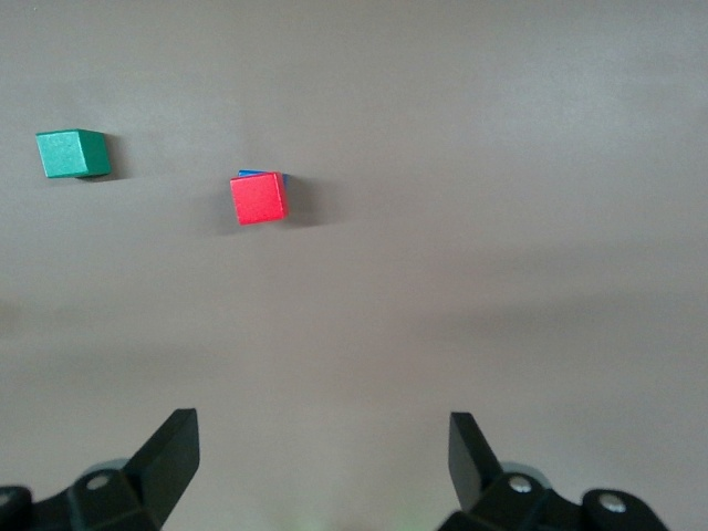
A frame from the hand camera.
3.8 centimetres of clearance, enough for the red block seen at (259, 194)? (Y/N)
N.
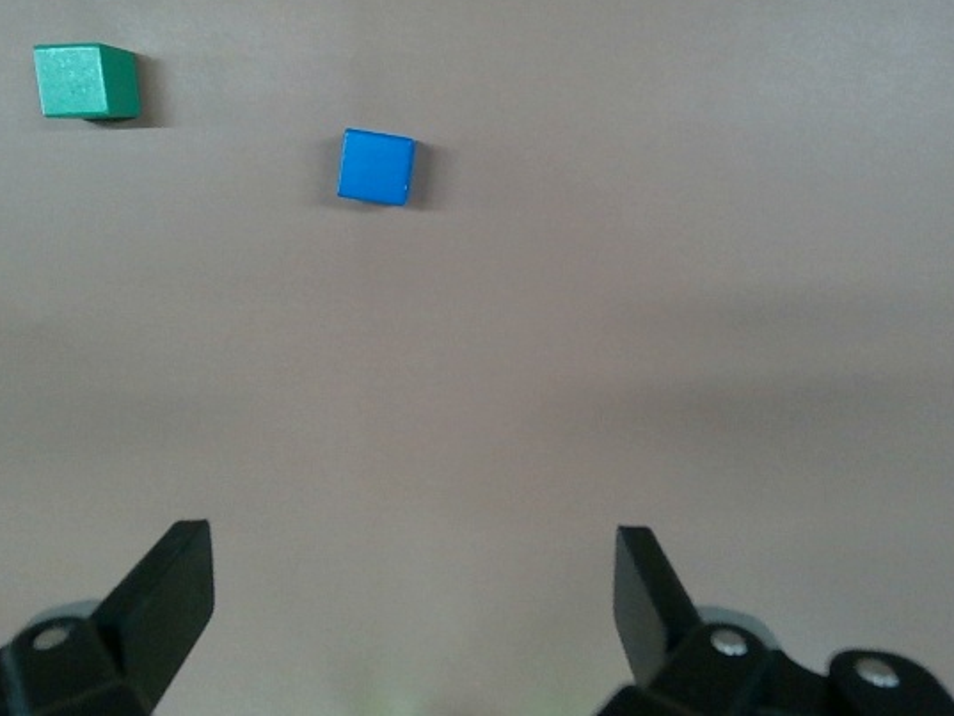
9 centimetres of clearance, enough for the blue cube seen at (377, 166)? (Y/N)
Y.
